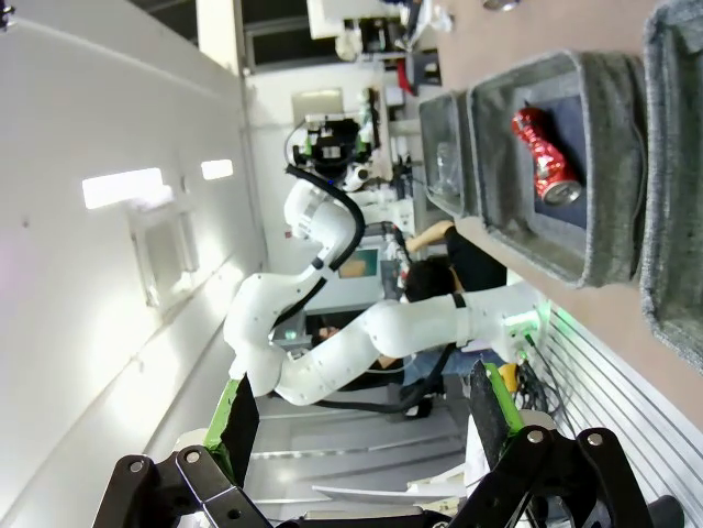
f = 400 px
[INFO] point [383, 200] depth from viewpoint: 92.9in
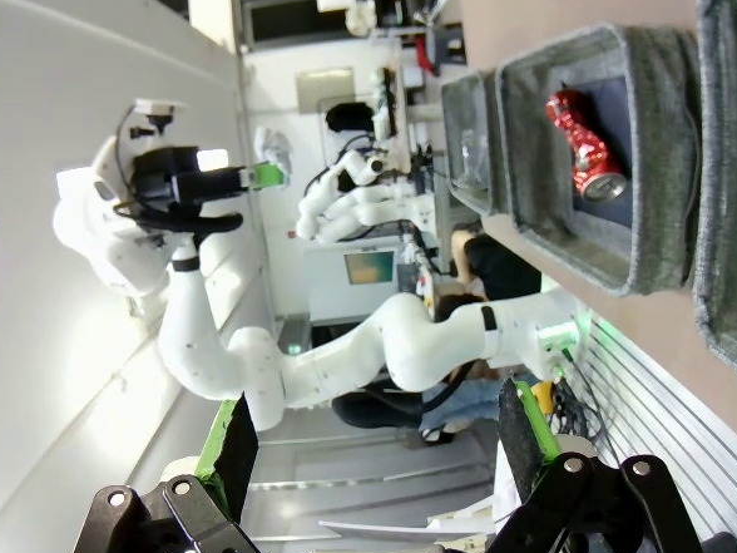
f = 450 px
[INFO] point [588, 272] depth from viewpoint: 15.7in
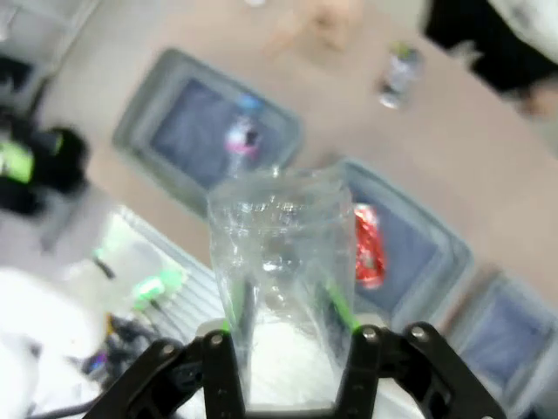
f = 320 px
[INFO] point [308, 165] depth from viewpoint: 21.5in
